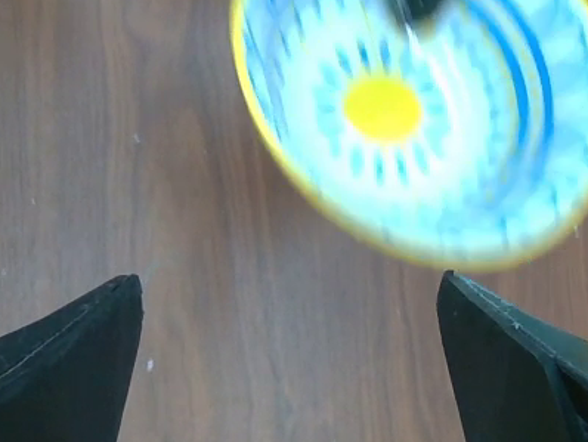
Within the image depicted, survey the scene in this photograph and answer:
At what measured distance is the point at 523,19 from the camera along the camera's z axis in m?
0.198

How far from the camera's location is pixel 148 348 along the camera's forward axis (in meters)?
0.385

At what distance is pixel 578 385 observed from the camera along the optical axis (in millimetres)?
78

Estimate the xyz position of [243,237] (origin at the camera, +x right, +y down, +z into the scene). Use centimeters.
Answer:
(-3.5, 1.1, 40.0)

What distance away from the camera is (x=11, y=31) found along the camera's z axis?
381mm

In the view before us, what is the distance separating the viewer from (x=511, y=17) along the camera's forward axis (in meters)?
0.200

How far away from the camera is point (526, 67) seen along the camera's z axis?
20.3 cm

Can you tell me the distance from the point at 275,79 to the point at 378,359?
27.4cm

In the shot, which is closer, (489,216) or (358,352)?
(489,216)

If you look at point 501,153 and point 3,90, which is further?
point 3,90

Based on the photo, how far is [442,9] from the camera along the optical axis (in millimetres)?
201

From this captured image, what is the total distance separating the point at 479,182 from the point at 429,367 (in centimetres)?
24.1

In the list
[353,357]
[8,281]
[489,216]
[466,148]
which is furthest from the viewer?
[353,357]

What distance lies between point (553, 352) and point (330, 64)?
137mm

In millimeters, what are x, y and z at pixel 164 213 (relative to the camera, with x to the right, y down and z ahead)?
(-87, -5, 392)

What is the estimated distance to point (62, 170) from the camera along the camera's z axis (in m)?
0.382

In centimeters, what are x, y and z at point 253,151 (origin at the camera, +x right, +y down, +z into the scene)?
(-2.8, -4.8, 40.4)

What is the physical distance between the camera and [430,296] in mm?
421

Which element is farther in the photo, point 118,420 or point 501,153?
point 501,153

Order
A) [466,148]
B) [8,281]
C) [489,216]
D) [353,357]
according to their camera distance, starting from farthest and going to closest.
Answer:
[353,357] → [8,281] → [466,148] → [489,216]

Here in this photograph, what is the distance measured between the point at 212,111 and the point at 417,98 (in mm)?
214

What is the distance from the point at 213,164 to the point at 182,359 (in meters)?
0.133

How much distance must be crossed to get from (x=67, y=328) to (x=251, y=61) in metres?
0.095
